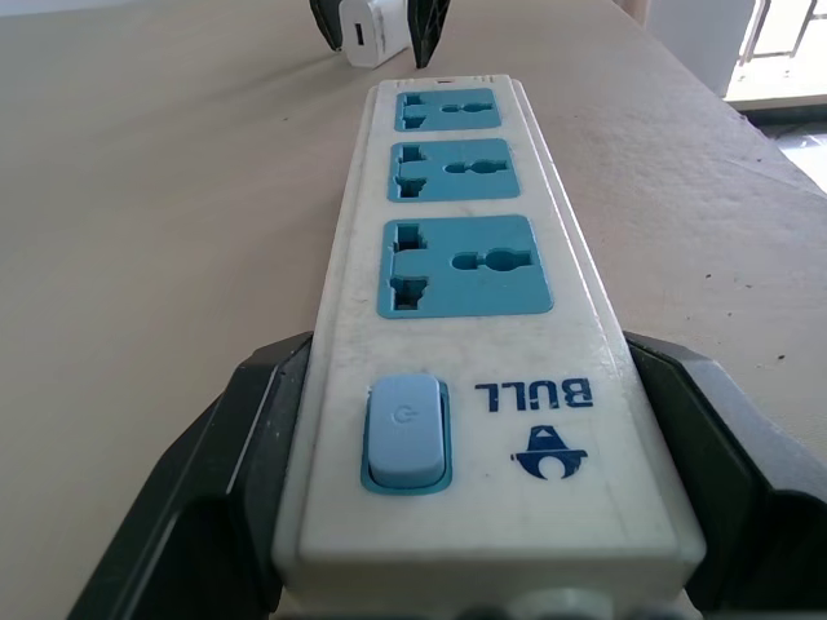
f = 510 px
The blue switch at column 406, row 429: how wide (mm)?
~11 millimetres
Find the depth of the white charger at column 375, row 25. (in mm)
~263 millimetres
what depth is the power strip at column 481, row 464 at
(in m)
~0.071 metres
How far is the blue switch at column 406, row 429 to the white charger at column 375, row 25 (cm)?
~25.4 centimetres
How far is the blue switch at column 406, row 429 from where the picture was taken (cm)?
~7.1 centimetres
